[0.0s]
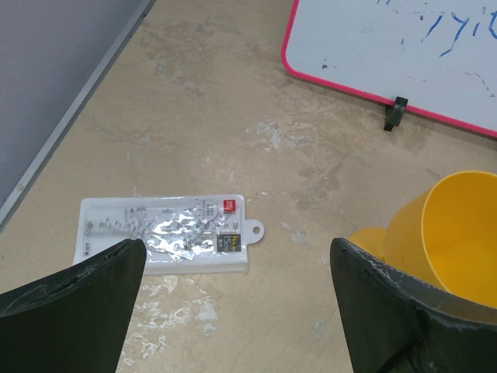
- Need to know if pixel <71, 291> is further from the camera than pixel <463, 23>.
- nope
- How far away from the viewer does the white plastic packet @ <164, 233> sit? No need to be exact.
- 35 centimeters, roughly.
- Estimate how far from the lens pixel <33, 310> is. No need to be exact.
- I'd say 7 centimeters.
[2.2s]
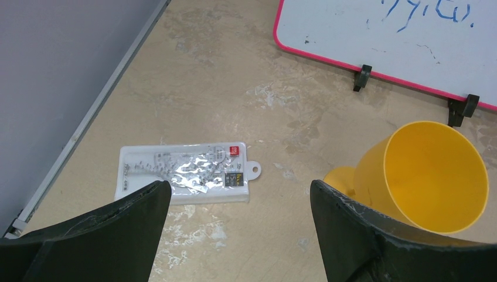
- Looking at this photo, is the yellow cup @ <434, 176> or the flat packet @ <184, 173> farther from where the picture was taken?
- Probably the flat packet.
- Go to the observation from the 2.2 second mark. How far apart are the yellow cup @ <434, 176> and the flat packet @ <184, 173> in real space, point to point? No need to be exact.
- Somewhere around 28 centimeters.
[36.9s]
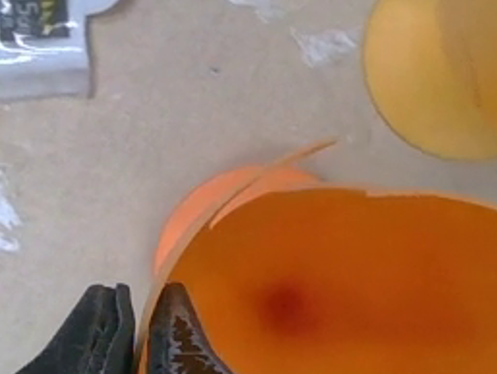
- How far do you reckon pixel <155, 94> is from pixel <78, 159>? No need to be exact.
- Somewhere around 4 centimeters.
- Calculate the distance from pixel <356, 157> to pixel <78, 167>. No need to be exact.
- My estimate is 10 centimeters.
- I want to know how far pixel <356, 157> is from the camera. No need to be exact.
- Approximately 30 centimeters.
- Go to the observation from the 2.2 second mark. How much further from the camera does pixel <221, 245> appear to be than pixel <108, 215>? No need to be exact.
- by 23 centimeters
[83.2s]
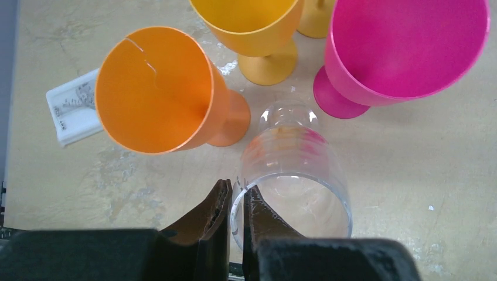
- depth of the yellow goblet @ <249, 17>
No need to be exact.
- 24 centimeters or so.
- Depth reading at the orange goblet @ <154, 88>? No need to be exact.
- That's 21 centimeters.
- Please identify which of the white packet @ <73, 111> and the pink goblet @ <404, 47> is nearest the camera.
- the pink goblet
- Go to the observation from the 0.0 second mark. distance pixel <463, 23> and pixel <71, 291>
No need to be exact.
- Roughly 40 centimeters in a straight line.
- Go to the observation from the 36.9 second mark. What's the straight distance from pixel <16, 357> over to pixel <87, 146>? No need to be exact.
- They're about 8 centimeters apart.
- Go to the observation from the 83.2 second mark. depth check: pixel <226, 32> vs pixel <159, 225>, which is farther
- The more distant is pixel <159, 225>.
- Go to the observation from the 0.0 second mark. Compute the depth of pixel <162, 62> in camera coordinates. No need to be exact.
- 42 centimeters, roughly.
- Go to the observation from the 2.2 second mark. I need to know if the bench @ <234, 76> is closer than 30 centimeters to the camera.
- nope
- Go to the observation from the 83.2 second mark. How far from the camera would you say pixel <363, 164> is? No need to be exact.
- I'd say 30 centimeters.
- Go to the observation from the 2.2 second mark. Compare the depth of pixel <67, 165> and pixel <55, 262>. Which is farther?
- The farther one is pixel <67, 165>.
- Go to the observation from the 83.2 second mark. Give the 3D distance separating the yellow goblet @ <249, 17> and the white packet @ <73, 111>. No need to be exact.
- Straight line: 28 centimeters.
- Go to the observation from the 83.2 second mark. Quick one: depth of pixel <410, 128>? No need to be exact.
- Somewhere near 29 centimeters.
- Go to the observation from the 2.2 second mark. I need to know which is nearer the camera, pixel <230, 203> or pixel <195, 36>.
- Pixel <230, 203> is nearer the lens.
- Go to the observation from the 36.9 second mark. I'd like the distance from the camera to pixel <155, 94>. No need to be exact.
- Depth: 30 centimeters.
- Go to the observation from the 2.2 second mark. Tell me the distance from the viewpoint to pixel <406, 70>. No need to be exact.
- Approximately 36 centimeters.
